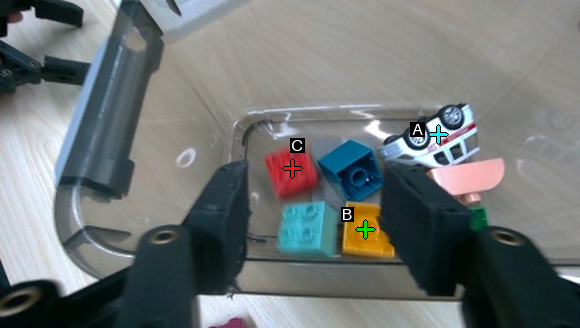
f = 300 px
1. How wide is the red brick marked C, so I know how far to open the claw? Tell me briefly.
The red brick marked C has a width of 0.033 m.
